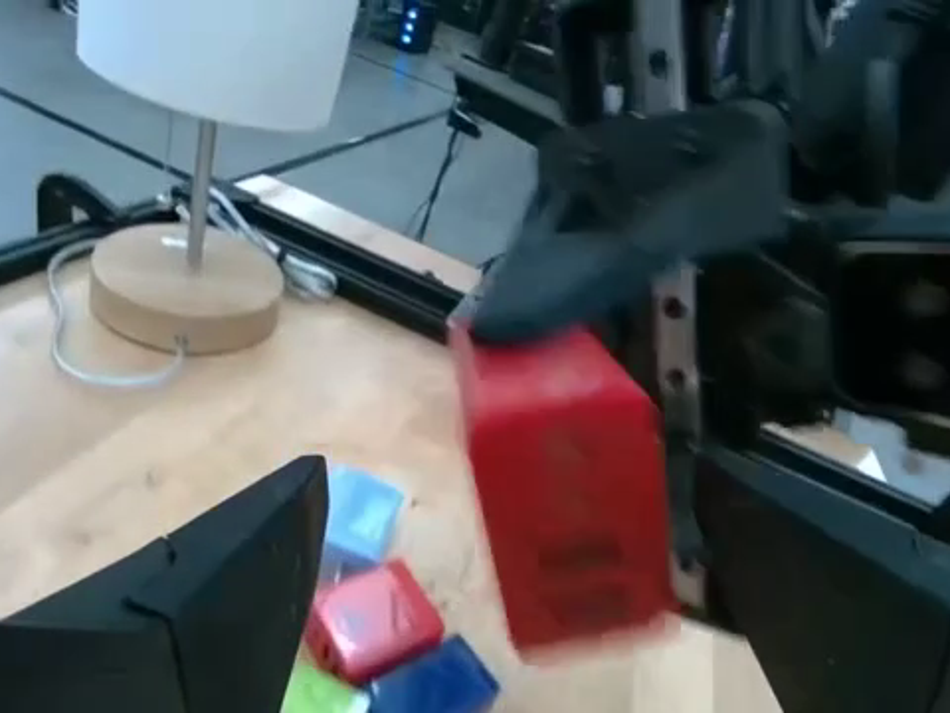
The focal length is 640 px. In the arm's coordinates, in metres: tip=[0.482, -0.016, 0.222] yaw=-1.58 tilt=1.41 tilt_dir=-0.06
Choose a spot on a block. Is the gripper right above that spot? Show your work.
Block: at (567, 486)
Spot straight below the gripper: (507, 474)
Offset right in the picture ~ 0.004 m
Offset up in the picture ~ -0.012 m
Picture right, in the arm's axes = (cos(yaw), sin(yaw)) = (cos(-1.58), sin(-1.58)) = (-0.009, -1.000)
Picture up, in the arm's axes = (-sin(yaw), cos(yaw)) = (1.000, -0.009)
Move = offset right * picture right + offset up * picture up = 0.004 * (-0.009, -1.000) + (-0.012) * (1.000, -0.009) = (-0.012, -0.004) m
New position = tip + move = (0.482, -0.016) + (-0.012, -0.004) = (0.470, -0.020) m
Distance to move = sqrt((-0.012)**2 + (-0.004)**2) = 0.013 m
Lined up (within 0.02 m)? 0.013 < 0.02, so yes
